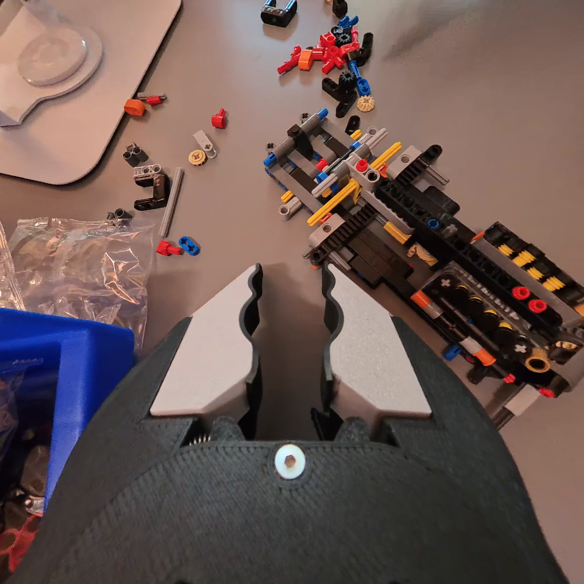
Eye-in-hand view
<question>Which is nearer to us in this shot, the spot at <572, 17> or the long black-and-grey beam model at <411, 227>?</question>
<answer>the long black-and-grey beam model at <411, 227></answer>
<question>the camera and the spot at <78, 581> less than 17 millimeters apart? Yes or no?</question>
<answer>no</answer>
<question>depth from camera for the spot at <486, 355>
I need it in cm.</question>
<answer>11.6 centimeters</answer>
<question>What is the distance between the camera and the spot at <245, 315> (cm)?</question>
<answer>9.7 centimeters</answer>
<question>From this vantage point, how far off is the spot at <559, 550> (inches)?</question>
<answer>4.5 inches</answer>
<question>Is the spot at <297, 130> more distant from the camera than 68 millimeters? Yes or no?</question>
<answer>yes</answer>
